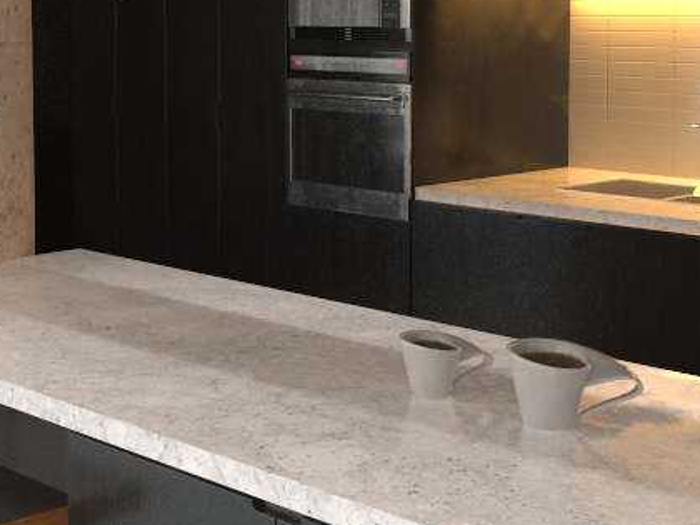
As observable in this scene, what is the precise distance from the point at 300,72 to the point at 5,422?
291 cm

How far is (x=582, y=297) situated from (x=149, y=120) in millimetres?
2418

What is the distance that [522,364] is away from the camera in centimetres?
251

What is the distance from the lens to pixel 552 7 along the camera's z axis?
6.21 metres

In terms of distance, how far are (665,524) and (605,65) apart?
431cm

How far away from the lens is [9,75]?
3969 mm

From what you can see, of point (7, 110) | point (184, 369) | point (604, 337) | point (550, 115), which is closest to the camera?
point (184, 369)

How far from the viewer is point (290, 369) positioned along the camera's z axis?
9.57ft

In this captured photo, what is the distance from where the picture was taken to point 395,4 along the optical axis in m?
5.63

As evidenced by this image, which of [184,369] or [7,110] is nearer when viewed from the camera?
[184,369]

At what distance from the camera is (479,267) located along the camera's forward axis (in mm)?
5515

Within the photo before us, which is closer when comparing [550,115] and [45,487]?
[45,487]

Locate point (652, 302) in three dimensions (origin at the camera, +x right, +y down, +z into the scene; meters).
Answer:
(0.99, 0.12, 5.04)

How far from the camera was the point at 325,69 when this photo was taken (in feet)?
19.5

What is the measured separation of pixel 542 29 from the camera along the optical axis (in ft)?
20.3

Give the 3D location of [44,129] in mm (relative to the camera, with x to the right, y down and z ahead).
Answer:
(-1480, -641, 7048)

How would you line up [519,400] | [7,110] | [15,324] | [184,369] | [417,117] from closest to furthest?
[519,400] → [184,369] → [15,324] → [7,110] → [417,117]

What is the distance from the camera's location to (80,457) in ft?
8.65

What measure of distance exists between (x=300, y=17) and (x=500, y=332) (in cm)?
153

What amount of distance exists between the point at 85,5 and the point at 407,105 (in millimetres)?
2091

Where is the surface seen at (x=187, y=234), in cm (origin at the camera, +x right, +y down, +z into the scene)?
(-73, -13, 665)

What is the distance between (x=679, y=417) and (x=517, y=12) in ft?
11.9
